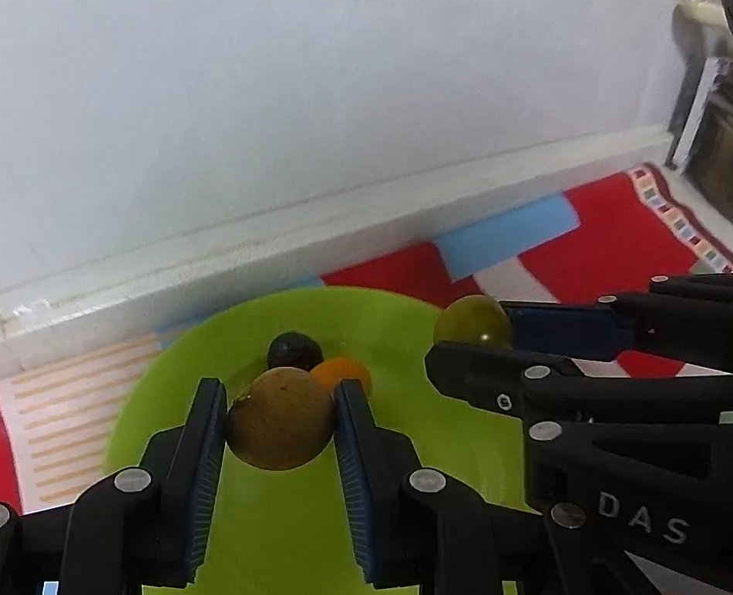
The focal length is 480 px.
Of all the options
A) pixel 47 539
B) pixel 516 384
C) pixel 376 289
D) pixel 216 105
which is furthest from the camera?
pixel 376 289

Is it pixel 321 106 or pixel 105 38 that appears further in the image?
pixel 321 106

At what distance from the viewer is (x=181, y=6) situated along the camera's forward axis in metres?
0.157

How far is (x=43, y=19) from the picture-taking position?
127 millimetres

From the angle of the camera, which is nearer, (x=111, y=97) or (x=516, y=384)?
(x=516, y=384)

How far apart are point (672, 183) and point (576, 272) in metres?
0.299

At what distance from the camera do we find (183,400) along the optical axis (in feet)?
0.713

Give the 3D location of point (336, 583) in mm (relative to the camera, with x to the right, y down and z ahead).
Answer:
(-8, 123, 177)

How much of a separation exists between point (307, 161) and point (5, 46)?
16.6 cm

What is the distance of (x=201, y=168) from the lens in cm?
21.7

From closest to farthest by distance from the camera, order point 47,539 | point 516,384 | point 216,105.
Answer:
point 47,539 < point 516,384 < point 216,105

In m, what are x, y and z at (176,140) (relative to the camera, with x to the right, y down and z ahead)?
(-0.087, -0.074, 0.200)

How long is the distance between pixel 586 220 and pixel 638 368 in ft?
0.498

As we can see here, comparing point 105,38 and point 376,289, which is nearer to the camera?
point 105,38

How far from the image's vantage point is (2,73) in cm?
13.0

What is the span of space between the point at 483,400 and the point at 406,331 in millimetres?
137

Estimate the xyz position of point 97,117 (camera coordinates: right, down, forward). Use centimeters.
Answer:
(-11.3, -7.8, 16.9)

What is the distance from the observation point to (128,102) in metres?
0.173

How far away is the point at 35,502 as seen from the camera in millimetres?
175

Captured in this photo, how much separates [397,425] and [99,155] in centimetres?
19.6

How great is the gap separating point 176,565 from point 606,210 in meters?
0.444

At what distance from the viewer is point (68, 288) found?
214 mm

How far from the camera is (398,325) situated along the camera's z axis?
268 mm
